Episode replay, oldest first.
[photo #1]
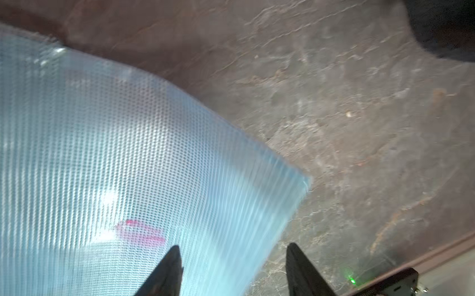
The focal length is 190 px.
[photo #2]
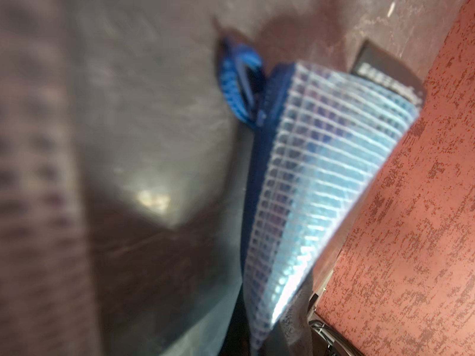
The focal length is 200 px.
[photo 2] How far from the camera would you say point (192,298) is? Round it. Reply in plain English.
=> The depth is 7cm.
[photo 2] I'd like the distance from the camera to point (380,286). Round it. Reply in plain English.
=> The camera is 57cm from point (380,286).
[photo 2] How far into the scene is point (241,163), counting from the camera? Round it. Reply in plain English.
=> Around 6cm.
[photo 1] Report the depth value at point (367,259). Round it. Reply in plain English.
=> Around 29cm.
